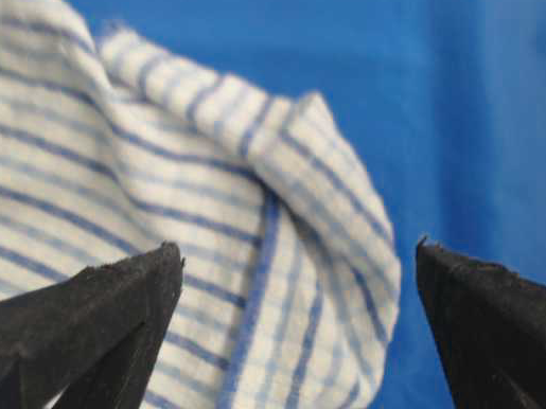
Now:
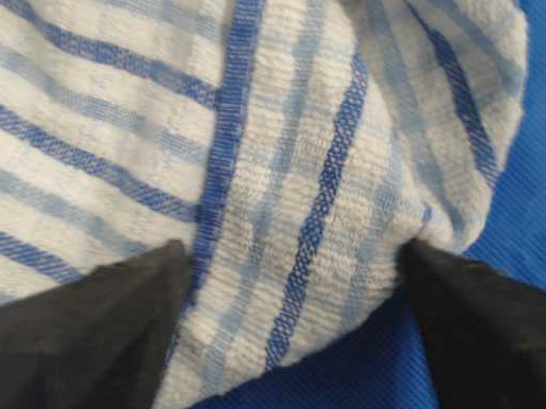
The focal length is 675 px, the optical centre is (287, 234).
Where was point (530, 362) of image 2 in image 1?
on the gripper
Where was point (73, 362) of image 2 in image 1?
on the gripper
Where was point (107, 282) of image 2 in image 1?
on the gripper
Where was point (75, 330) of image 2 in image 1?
on the gripper
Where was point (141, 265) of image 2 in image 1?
on the gripper
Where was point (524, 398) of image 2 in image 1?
on the gripper
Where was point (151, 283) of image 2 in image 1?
on the gripper
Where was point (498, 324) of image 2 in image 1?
on the gripper
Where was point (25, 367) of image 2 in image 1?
on the gripper
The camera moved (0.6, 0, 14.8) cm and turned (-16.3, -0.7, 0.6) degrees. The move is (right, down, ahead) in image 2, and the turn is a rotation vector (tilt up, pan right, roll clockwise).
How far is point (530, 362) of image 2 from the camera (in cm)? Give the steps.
Same point in image 1: it moves with the camera, so can't triangulate
Depth ≈ 9.1 cm
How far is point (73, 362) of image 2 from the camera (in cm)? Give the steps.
Same point in image 1: it moves with the camera, so can't triangulate
Depth ≈ 10.1 cm
